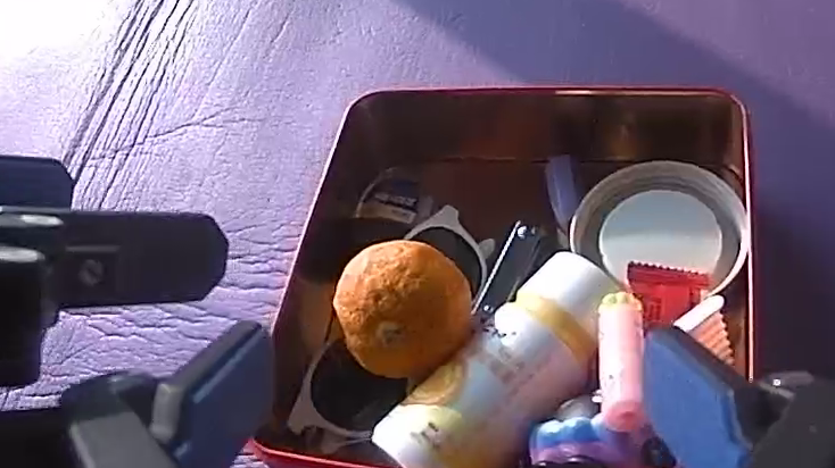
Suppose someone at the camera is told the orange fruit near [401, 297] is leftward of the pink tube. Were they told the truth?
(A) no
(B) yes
(B) yes
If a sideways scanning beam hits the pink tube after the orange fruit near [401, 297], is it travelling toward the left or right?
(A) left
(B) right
(B) right
